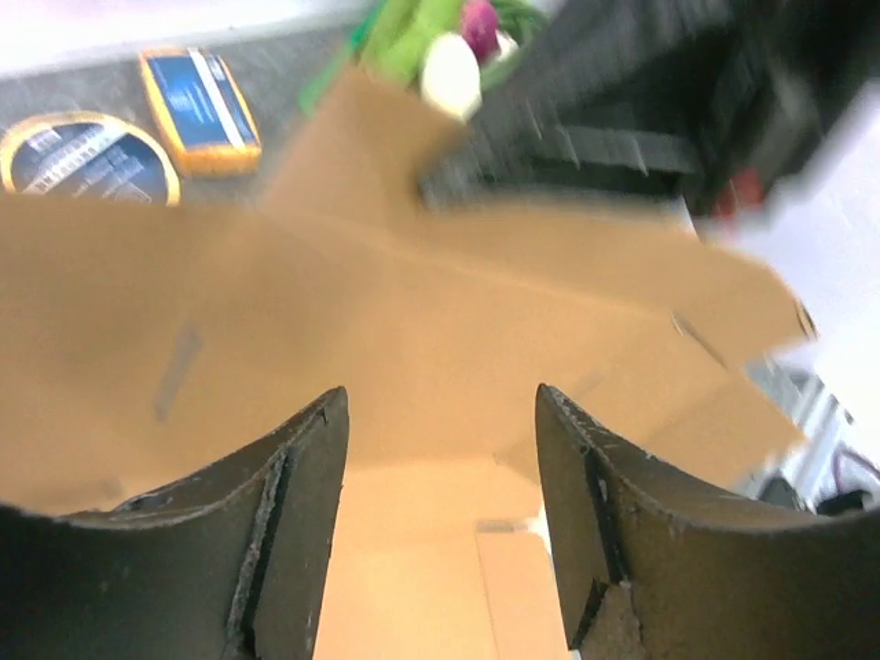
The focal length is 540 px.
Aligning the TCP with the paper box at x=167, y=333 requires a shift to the left.
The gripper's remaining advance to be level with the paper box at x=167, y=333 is 35 millimeters.
